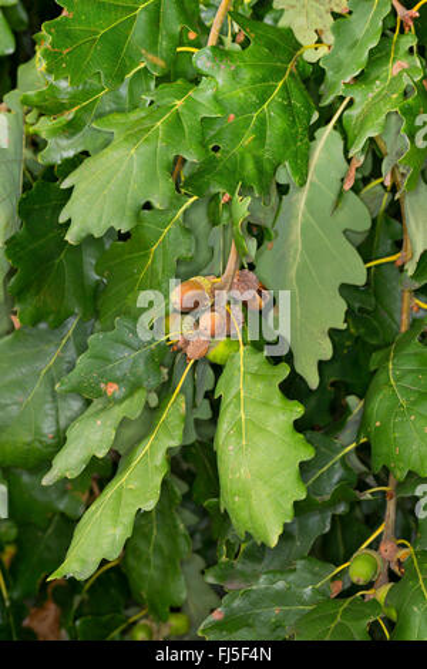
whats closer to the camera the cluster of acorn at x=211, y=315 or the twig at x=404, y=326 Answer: cluster of acorn
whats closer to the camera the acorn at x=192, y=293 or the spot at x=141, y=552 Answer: acorn at x=192, y=293
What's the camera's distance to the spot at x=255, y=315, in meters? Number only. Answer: 0.570
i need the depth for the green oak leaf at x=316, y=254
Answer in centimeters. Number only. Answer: 56.5
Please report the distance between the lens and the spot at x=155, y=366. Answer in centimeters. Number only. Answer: 56.9
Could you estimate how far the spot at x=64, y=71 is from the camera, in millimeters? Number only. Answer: 527
